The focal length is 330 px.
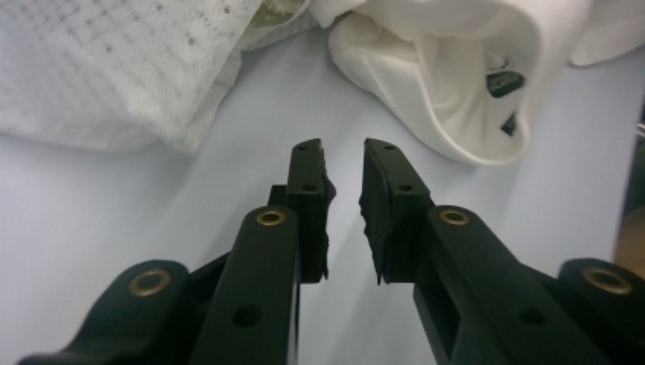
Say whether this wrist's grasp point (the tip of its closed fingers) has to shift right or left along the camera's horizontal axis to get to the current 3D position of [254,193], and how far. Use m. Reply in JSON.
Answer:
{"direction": "left", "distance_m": 0.041}

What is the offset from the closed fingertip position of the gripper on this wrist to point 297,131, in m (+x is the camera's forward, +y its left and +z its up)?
(0.051, 0.022, 0.027)

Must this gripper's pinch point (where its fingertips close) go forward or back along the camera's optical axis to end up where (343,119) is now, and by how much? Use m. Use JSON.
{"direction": "forward", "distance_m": 0.056}

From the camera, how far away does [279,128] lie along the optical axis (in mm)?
162

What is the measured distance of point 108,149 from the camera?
0.15 metres

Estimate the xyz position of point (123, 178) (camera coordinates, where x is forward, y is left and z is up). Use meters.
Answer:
(0.145, 0.088, 0.002)

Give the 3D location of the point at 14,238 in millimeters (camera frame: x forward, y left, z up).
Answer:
(132, 124, -22)

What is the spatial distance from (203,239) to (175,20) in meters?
0.09

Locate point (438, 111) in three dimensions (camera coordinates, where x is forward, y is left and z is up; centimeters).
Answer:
(17.3, -6.1, 3.7)

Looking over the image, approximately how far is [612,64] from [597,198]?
100mm

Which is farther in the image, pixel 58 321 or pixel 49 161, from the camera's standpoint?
pixel 49 161

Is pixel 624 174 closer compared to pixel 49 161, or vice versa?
pixel 49 161

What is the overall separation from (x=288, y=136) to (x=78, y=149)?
95 mm

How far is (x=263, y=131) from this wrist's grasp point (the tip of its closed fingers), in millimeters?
67

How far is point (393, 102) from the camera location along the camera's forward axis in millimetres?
165

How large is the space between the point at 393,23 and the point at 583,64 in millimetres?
140

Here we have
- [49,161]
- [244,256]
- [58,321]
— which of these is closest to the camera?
[244,256]

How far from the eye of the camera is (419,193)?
82 mm

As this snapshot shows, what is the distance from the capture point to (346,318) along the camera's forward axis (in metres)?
0.14

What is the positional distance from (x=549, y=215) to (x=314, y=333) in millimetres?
130

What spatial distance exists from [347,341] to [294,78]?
0.13 m

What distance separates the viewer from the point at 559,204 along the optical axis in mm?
168

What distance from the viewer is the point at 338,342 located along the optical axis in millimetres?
132

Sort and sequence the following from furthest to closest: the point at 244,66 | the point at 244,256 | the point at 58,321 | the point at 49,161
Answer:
1. the point at 244,66
2. the point at 49,161
3. the point at 58,321
4. the point at 244,256

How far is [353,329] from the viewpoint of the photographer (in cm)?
13.4

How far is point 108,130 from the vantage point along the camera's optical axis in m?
0.14
